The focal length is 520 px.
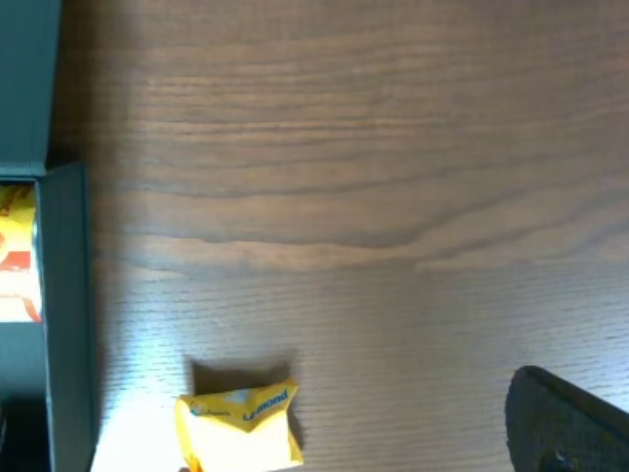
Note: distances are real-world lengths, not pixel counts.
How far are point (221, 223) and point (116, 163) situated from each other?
67 millimetres

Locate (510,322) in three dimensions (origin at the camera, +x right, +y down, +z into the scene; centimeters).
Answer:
(12.3, 5.5, 35.3)

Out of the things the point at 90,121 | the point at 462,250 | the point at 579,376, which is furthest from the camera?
the point at 579,376

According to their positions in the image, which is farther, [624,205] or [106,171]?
[624,205]

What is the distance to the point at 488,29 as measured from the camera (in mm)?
306

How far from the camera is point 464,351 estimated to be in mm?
351

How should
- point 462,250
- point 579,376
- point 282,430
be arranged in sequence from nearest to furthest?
point 282,430
point 462,250
point 579,376

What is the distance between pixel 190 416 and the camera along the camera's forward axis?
0.954ft

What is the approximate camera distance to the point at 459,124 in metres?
0.32

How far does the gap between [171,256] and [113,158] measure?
2.54 inches

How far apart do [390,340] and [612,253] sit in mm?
152

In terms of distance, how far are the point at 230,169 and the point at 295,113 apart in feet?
0.16

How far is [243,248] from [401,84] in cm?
13.0

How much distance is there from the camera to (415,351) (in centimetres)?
34.3

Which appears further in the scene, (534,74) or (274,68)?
(534,74)

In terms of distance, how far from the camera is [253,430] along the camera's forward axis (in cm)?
29.5

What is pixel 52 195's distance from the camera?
0.21 meters

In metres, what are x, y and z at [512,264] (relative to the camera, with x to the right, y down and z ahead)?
(0.121, 0.018, 0.344)

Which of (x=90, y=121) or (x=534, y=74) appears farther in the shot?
(x=534, y=74)

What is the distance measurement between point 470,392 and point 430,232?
0.370 feet

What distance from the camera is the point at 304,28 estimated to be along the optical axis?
28.3 cm

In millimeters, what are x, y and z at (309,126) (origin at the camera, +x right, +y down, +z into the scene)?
(-3, -62, 296)

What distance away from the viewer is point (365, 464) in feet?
1.17
